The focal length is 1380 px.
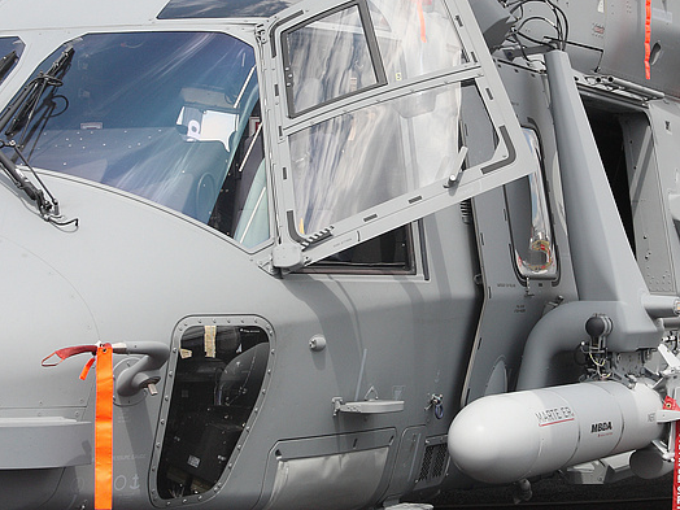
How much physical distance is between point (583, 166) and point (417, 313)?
1.58 m

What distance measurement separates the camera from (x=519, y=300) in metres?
6.52

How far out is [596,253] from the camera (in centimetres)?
679

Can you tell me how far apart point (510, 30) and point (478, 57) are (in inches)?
75.5

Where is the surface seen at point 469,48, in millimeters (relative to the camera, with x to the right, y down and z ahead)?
(470, -755, 5080)

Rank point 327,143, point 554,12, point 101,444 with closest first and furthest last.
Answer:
point 101,444 → point 327,143 → point 554,12

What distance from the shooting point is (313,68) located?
5.29 meters

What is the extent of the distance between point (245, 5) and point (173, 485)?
2.02 meters

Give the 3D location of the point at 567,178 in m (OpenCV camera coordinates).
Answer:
(1.11, -0.38, 6.89)

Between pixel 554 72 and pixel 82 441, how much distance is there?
11.4ft

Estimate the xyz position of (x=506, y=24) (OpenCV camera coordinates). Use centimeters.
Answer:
(83, -116, 696)

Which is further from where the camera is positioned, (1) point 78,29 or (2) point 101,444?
(1) point 78,29

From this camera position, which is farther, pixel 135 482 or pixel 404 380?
pixel 404 380

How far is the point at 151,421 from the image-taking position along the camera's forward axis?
4616 millimetres

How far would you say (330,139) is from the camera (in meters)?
5.17

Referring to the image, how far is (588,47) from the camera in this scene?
7604 millimetres

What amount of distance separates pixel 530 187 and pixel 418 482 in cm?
170

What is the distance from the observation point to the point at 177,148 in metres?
5.12

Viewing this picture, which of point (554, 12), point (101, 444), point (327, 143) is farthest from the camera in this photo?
point (554, 12)

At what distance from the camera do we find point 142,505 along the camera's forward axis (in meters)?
4.66

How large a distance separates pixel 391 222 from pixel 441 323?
108 centimetres

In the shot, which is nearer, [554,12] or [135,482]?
[135,482]

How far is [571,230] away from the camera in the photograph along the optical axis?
6871 mm
